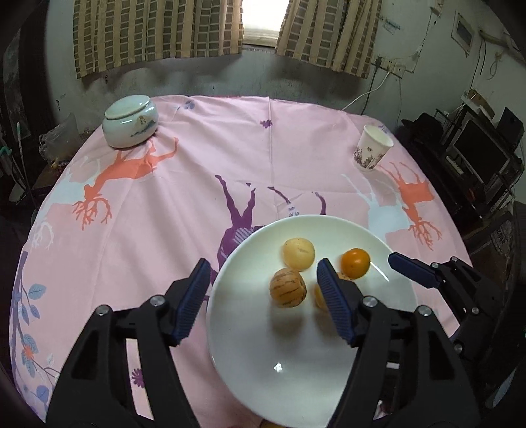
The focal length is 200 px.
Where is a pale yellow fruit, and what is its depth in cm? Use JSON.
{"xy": [298, 250], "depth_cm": 21.5}
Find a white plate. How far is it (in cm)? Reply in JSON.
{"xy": [285, 363], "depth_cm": 16.4}
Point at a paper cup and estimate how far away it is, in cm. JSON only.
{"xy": [375, 143], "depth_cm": 33.3}
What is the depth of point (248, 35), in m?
0.683
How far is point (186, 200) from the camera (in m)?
0.283
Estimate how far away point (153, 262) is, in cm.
21.7
